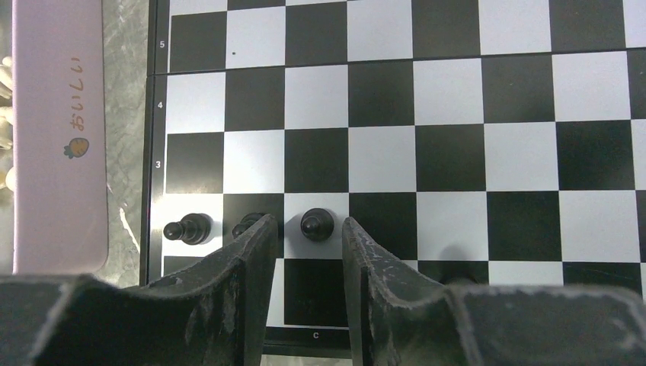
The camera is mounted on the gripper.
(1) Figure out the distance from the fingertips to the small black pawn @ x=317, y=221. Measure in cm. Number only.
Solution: 0.6
